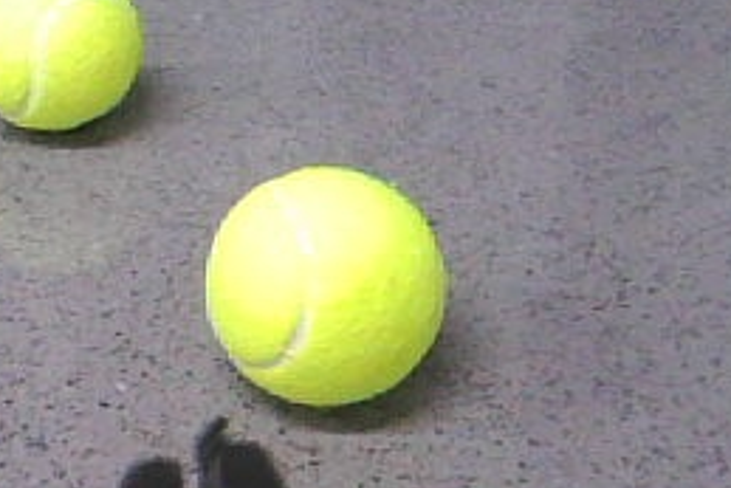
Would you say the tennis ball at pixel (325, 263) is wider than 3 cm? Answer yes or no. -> yes
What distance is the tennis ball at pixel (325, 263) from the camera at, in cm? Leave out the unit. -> 36.4
